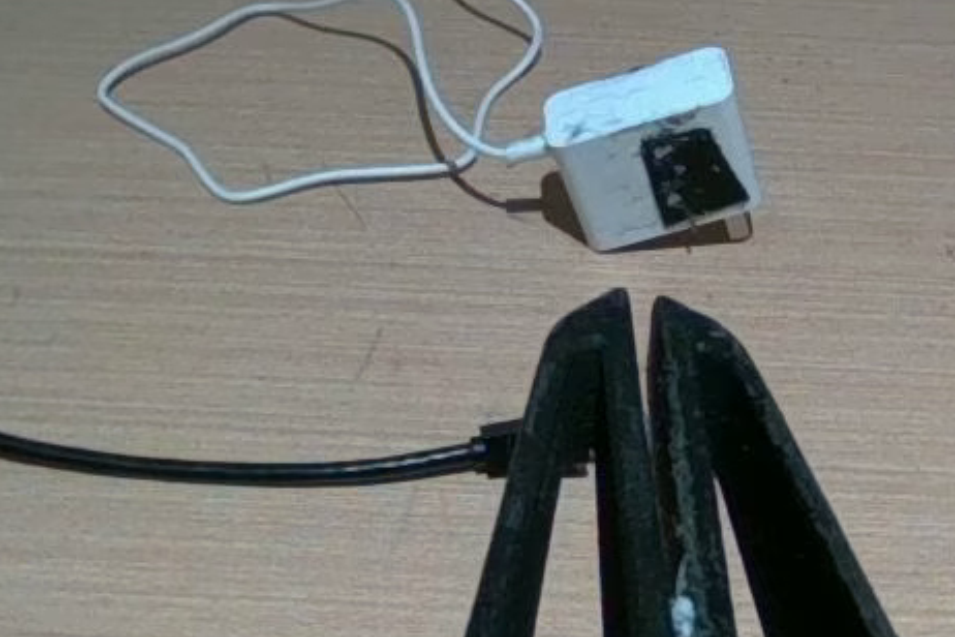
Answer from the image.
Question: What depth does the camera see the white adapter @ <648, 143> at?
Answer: 424 mm

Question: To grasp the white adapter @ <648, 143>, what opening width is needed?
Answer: 59 mm

